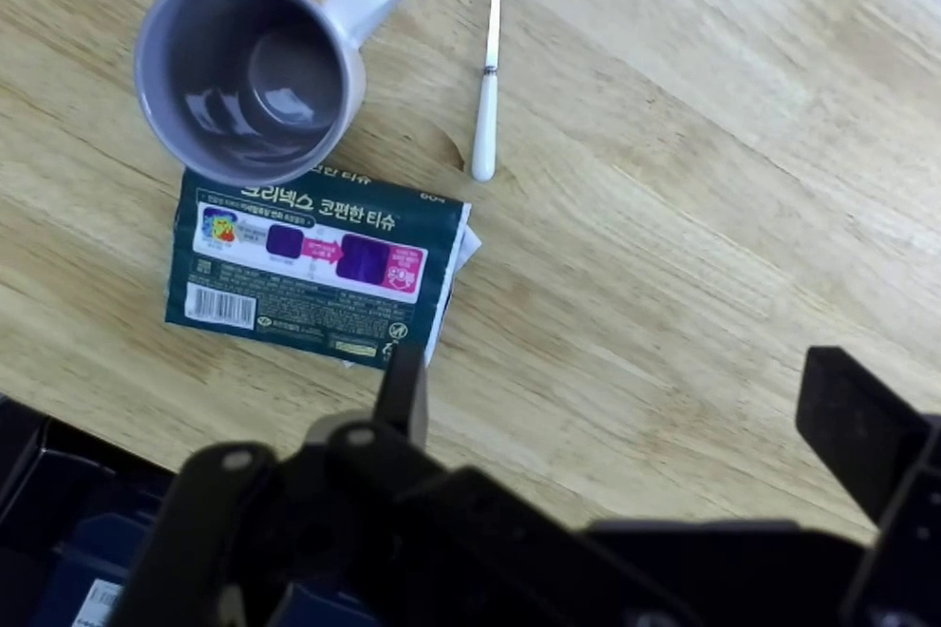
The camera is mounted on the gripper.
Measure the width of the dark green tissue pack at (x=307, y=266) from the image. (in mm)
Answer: 111 millimetres
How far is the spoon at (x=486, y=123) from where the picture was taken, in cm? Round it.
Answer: 41 centimetres
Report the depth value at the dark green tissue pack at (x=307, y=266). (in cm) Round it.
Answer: 40 centimetres
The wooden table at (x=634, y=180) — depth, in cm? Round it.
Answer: 42 centimetres
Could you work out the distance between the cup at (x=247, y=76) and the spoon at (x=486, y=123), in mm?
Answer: 135 millimetres
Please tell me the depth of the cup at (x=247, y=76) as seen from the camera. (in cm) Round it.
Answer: 38 centimetres
